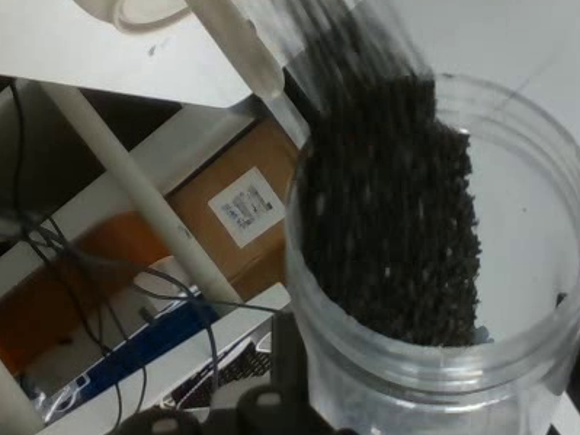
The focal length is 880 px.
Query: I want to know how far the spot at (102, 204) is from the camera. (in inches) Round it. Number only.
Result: 52
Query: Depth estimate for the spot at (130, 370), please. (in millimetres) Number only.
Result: 1310
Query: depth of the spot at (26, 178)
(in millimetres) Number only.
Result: 1529
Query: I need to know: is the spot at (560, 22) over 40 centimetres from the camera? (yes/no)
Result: yes
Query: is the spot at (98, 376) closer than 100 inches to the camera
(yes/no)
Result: yes
